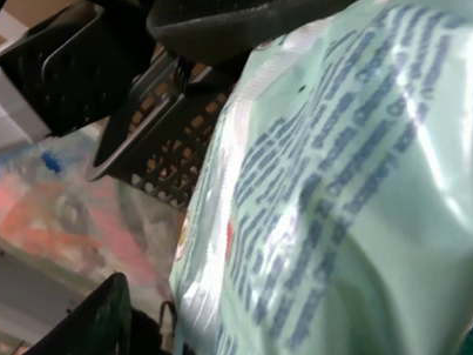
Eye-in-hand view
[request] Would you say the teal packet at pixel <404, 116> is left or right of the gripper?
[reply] right
